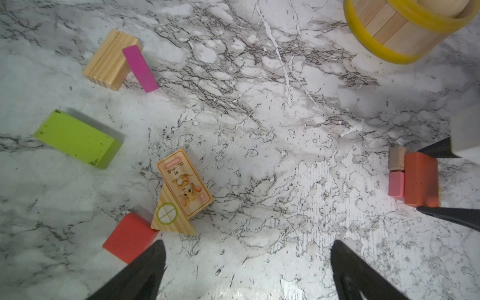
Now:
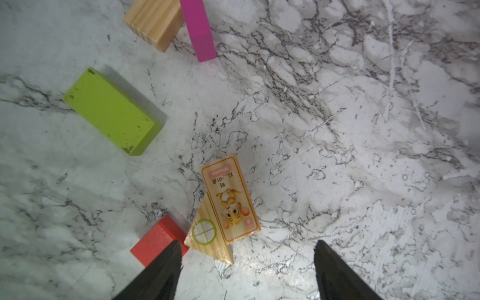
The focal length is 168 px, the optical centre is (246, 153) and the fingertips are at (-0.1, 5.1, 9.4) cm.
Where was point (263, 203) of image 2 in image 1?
[215, 184]
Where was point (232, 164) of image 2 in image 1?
[181, 156]
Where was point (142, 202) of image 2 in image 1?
[110, 208]
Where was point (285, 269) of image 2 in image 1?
[244, 233]
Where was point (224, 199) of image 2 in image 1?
[179, 183]
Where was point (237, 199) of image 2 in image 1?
[189, 181]
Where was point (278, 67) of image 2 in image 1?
[207, 86]
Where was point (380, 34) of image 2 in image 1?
[272, 55]
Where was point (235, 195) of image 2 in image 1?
[187, 178]
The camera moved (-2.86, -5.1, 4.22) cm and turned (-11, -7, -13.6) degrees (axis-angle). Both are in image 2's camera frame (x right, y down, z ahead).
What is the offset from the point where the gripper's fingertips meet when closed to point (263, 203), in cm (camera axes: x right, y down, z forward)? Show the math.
In image 1: (215, 184)
Lens distortion: small
Without the rotation = (215, 184) rotated by (11, 7, 13.6) degrees = (234, 146)
Disparity in y = 146 − 203 = -57 px
Pixels from centre = 146 − 153 = -7 px
Depth = (focal length × move down − pixels from centre × move ahead) / disparity = (168 × (-5.1) − (-7) × 4.22) / (-57) = (-856.8 − (-29.54)) / (-57) = -827.26 / (-57) = 14.5 cm
Right of the camera ≈ 1.5 cm
Down from the camera ≈ 4.0 cm
Offset = (right, down, depth) − fingertips = (1.5, 4.0, 14.5) − (-0.1, 5.1, 9.4) = (1.6, -1.1, 5.1) cm
Would closing now pinch that exact spot? no
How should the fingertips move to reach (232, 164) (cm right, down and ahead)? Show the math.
In image 1: (181, 156)
Lens distortion: small
Without the rotation = (181, 156) rotated by (11, 7, 13.6) degrees = (207, 111)
Disparity in y = 111 − 164 = -53 px
Pixels from centre = 111 − 153 = -42 px
Depth = (focal length × move down − pixels from centre × move ahead) / disparity = (168 × (-5.1) − (-42) × 4.22) / (-53) = (-856.8 − (-177.24)) / (-53) = -679.56 / (-53) = 12.8 cm
Right of the camera = (x − centre x) × depth / focal length = (232 − 246) × 12.8 / 168 = -1.1 cm
Down from the camera = (y − centre y) × depth / focal length = (164 − 153) × 12.8 / 168 = 0.8 cm
Offset = (right, down, depth) − fingertips = (-1.1, 0.8, 12.8) − (-0.1, 5.1, 9.4) = (-1.0, -4.3, 3.4) cm
Would closing now pinch that exact spot? no
